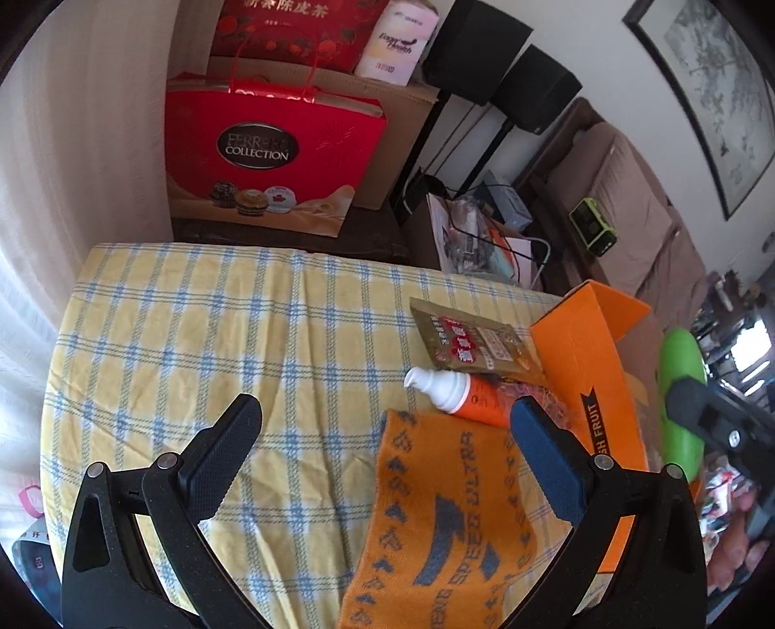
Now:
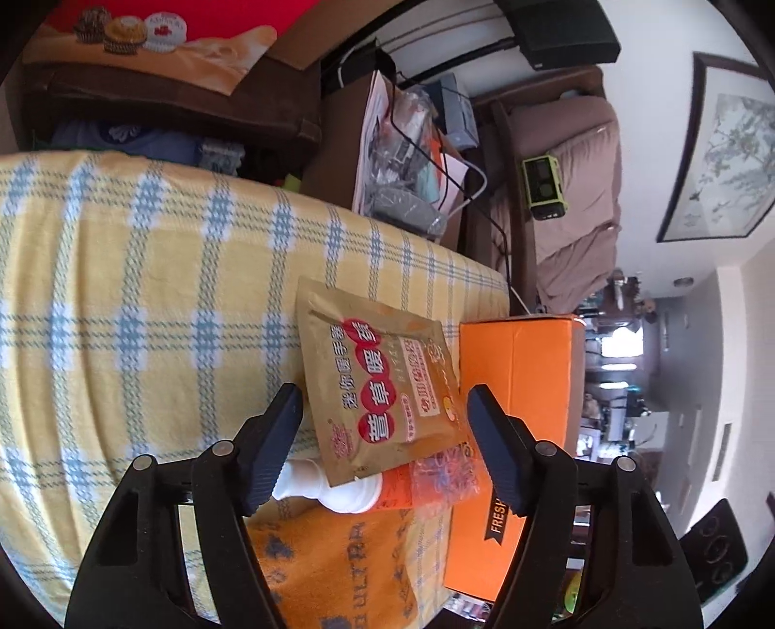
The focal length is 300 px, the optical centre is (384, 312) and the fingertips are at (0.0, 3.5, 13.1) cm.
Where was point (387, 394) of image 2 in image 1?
[469, 344]
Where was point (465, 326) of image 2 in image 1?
[533, 327]
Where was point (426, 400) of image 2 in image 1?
[500, 353]
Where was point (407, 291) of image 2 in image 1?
[478, 305]
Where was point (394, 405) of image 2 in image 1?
[475, 349]
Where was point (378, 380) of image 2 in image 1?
[463, 338]
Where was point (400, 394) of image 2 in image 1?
[479, 346]
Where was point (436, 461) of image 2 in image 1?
[517, 388]
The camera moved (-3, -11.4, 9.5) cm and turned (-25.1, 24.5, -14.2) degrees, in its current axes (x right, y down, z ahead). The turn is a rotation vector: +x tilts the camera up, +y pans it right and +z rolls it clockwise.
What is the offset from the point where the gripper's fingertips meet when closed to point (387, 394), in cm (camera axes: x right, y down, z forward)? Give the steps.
Same point in image 1: (469, 344)
Lens distortion: small
Corrected for the turn = (469, 344) rotated by (25.1, -24.5, 14.2) degrees = (345, 213)
Parallax in y = 213 - 394 = -181 px
Pixels from centre = 213 - 312 = -99 px
Depth = (focal length * move down - pixels from centre * move ahead) / parallax = (300 * (-11.4) - (-99) * 9.5) / (-181) = (-3420 - (-940.5)) / (-181) = -2479.5 / (-181) = 13.7 cm
Right of the camera = (x - centre x) * depth / focal length = (387 - 384) * 13.7 / 300 = 0.1 cm
Down from the camera = (y - centre y) * depth / focal length = (394 - 312) * 13.7 / 300 = 3.7 cm
Offset = (right, down, depth) - fingertips = (0.1, 3.7, 13.7) - (0.0, 3.5, 13.1) = (0.1, 0.2, 0.6) cm
If I closed now, would that point be between the fingertips? maybe
